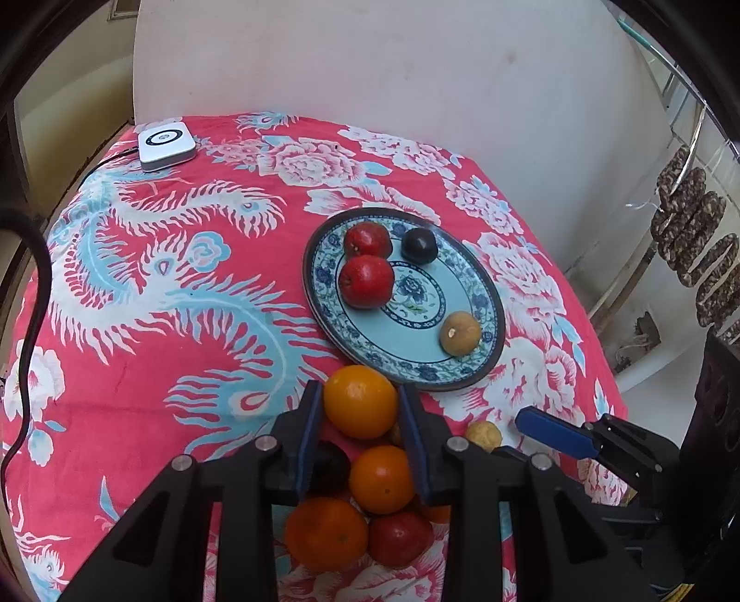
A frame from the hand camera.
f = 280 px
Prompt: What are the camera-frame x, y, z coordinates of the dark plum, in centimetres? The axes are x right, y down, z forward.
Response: (4.4, -5.1, 19.3)

